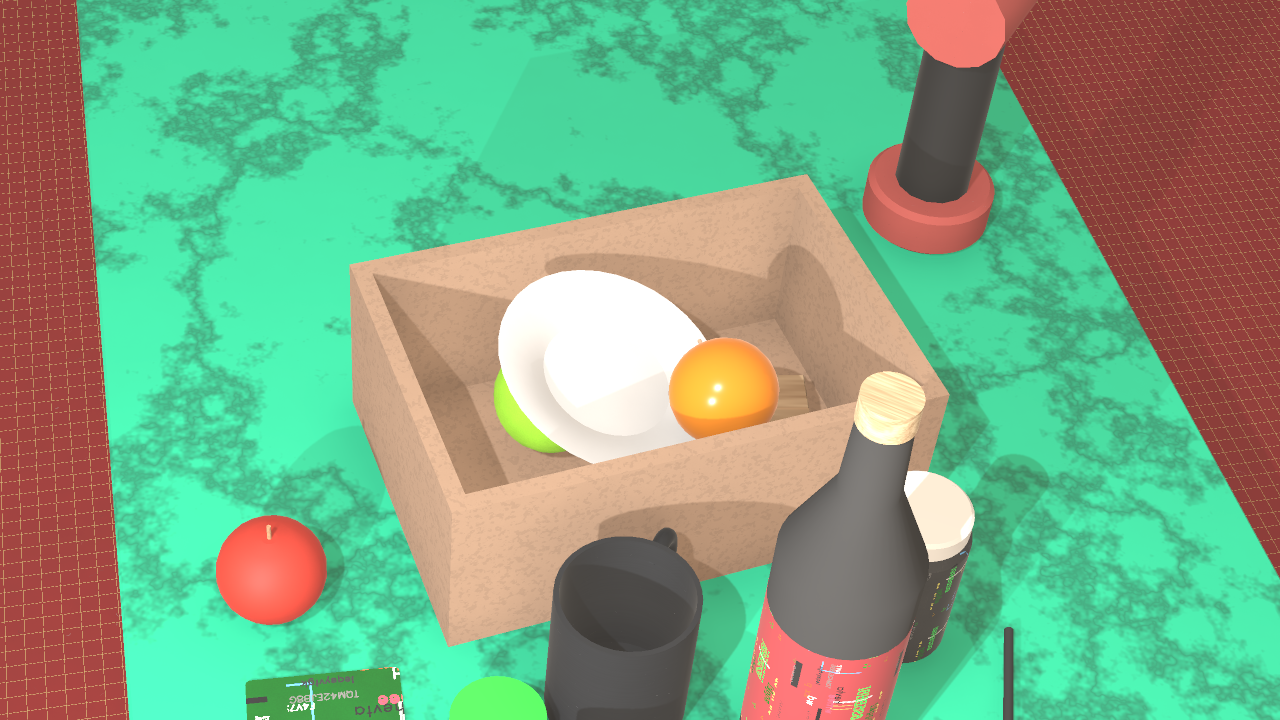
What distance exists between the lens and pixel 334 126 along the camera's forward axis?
149.5 centimetres

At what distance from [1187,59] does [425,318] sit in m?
1.79

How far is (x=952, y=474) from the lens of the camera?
131.1 centimetres

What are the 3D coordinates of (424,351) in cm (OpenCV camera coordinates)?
(-13.4, -0.5, 128.7)

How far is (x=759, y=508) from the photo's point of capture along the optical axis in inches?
47.37

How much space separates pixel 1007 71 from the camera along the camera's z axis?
2730 mm

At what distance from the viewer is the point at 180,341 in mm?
1335

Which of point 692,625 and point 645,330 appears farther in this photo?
point 645,330

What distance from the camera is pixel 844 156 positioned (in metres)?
1.52

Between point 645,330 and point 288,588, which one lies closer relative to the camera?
point 288,588

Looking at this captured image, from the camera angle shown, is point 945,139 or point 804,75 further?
point 804,75

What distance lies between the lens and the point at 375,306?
120.3 centimetres

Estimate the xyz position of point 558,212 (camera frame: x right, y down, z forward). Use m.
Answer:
(-0.057, -0.104, 1.451)

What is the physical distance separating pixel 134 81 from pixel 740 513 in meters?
0.60

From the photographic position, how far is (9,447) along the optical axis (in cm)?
214.2

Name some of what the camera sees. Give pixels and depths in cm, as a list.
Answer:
- bottle (845, 576): 98.5 cm

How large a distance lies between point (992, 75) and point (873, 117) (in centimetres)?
19.5

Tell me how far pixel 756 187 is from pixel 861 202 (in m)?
0.20
